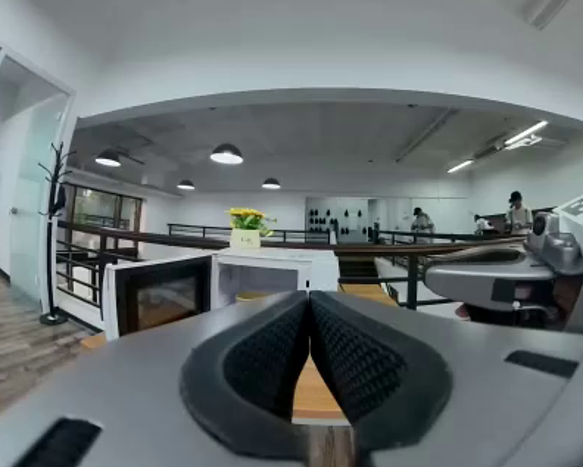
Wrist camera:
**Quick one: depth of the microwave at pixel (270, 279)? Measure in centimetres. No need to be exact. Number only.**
98

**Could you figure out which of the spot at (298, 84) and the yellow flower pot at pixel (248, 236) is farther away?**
spot at (298, 84)

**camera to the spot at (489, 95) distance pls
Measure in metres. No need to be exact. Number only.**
1.18

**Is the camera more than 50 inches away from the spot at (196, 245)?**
Yes.

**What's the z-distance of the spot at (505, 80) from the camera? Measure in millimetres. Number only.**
1134

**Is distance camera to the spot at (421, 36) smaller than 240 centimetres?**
Yes.

